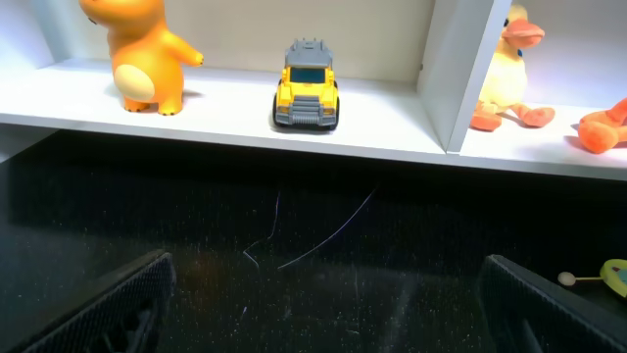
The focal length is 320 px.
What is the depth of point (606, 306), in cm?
26.7
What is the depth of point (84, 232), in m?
0.318
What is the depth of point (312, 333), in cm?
24.0
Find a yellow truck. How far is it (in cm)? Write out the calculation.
Location: (306, 86)
Endpoints: (279, 82), (336, 85)
Span in the image = sqrt((336 - 279)^2 + (85 - 82)^2) = 57 px
True span: about 5.3 cm
Distance = focal length * true span / span in the image = 320 * 5.3 / 57 = 29.8 cm
